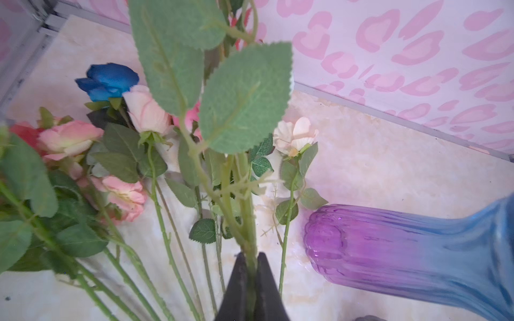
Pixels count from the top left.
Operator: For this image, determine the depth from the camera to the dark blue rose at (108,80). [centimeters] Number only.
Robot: 22.9
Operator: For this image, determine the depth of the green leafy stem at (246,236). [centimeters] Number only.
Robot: 8.0
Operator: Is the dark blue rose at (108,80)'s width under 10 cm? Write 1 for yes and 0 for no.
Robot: 1
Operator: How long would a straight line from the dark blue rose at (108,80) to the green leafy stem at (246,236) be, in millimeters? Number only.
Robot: 265
